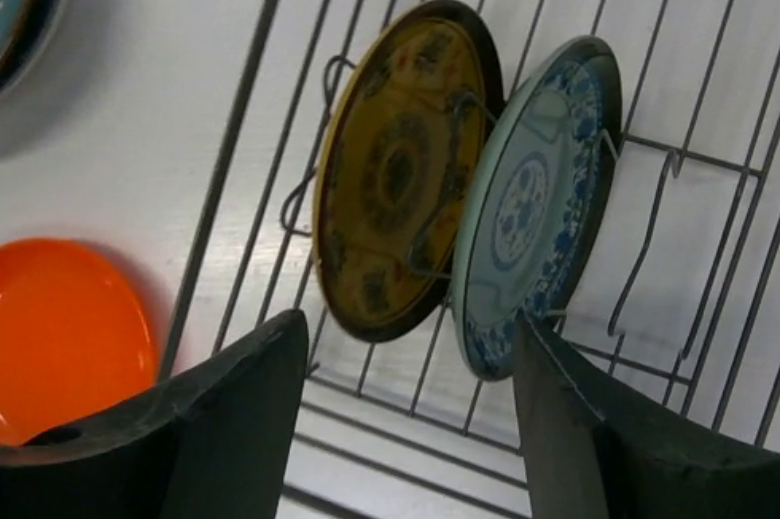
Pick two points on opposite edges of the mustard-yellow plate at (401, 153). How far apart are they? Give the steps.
True size ≈ 14.2 cm
Edge pixels: (350, 333), (450, 0)
Size in the image = √((450 − 350)² + (333 − 0)²) = 348 px
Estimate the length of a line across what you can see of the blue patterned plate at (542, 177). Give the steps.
True size ≈ 14.2 cm
Edge pixels: (484, 378), (584, 38)
Size in the image = √((584 − 484)² + (378 − 38)²) = 354 px
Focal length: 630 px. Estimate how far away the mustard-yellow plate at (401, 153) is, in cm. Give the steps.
Distance from the camera = focal length × true size ÷ size in the image = 630 × 14.2 ÷ 348 = 25.7 cm
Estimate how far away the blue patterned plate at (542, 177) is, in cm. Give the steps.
Distance from the camera = focal length × true size ÷ size in the image = 630 × 14.2 ÷ 354 = 25.3 cm
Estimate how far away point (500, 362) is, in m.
0.273
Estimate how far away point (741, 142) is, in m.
0.322
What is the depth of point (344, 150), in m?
0.234
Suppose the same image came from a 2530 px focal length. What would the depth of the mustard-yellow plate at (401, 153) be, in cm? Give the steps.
Distance from the camera = focal length × true size ÷ size in the image = 2530 × 14.2 ÷ 348 = 103.2 cm
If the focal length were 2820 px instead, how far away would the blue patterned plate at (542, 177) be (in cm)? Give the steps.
Distance from the camera = focal length × true size ÷ size in the image = 2820 × 14.2 ÷ 354 = 113.1 cm
